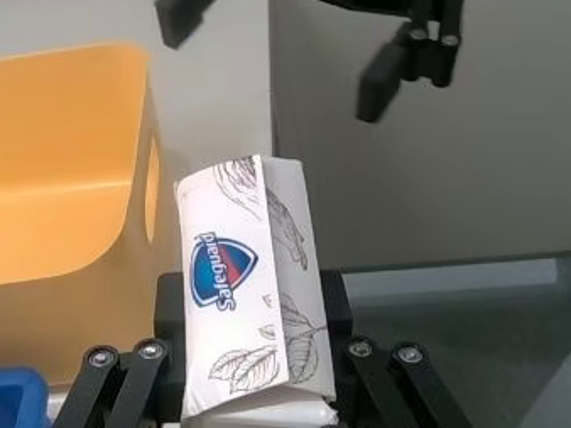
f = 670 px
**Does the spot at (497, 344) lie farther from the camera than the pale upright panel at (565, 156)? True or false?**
true

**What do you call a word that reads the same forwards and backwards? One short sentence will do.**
It is called a palindrome.

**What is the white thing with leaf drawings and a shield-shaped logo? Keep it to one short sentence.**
It is a Safeguard-branded pack.

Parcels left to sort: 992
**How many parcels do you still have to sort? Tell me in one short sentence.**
I still have 992 parcels to sort.

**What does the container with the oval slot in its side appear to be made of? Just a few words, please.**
Smooth moulded plastic

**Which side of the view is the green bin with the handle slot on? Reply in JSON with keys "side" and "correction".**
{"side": "left", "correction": "The bin with the handle slot is yellow-orange, not green."}

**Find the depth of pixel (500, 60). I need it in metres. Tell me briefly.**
Somewhere near 0.942m.

